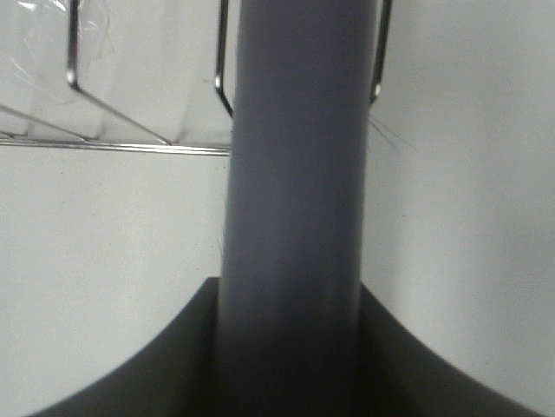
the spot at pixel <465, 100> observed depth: 21.6 centimetres
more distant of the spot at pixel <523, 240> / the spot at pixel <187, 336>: The spot at pixel <523, 240>
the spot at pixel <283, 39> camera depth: 8.5 centimetres
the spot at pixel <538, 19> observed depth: 21.2 centimetres
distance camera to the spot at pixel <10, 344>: 22.8 centimetres
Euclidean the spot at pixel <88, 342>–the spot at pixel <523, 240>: 22.8 centimetres
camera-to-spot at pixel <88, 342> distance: 22.7 centimetres
